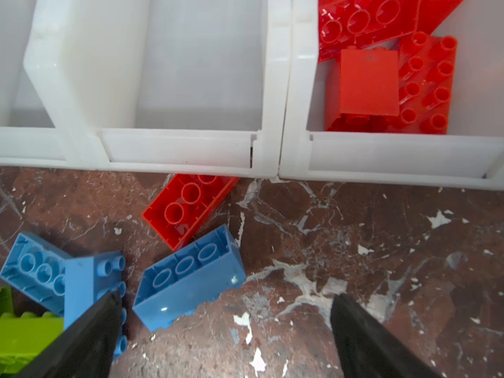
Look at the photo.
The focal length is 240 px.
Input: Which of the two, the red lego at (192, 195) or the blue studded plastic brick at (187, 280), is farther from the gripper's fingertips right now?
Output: The red lego
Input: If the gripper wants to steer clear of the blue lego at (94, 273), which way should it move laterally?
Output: Right
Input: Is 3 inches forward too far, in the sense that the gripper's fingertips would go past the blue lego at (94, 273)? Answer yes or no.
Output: Yes
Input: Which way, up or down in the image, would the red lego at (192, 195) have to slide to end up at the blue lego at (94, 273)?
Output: Down
